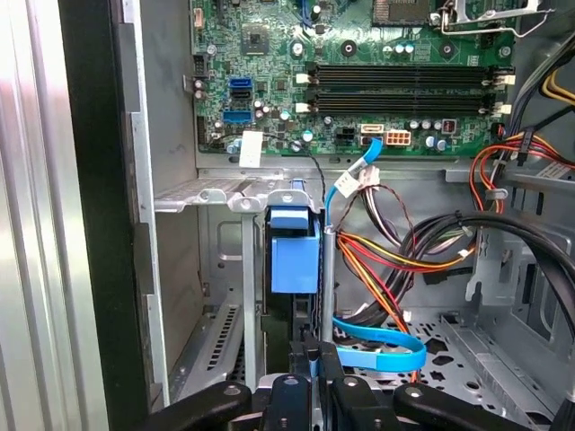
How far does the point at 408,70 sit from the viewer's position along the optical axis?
26.8 cm

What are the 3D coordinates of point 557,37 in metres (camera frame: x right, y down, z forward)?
(0.206, -0.140, 0.268)

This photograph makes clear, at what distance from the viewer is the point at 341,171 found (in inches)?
11.72

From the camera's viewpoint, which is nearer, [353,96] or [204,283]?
[353,96]

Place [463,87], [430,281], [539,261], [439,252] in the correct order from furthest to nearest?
1. [430,281]
2. [439,252]
3. [463,87]
4. [539,261]

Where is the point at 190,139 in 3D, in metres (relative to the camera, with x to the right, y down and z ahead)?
(-0.075, -0.063, 0.277)

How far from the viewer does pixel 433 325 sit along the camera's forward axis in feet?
1.044

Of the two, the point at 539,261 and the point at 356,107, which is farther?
the point at 356,107

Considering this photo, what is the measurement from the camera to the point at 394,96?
0.272 m

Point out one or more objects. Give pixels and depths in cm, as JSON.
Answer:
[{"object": "disk", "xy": [296, 252], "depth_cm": 15.9}]

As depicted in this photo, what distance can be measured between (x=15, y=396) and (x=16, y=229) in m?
0.180

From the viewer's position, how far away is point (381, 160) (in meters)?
0.294

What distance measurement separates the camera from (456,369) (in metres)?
0.255

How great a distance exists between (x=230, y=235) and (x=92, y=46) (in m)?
0.206

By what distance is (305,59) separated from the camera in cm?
27.1

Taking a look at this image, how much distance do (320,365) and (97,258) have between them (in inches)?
3.90

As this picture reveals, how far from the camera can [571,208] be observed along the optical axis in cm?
21.0

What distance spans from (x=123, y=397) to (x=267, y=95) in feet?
0.725
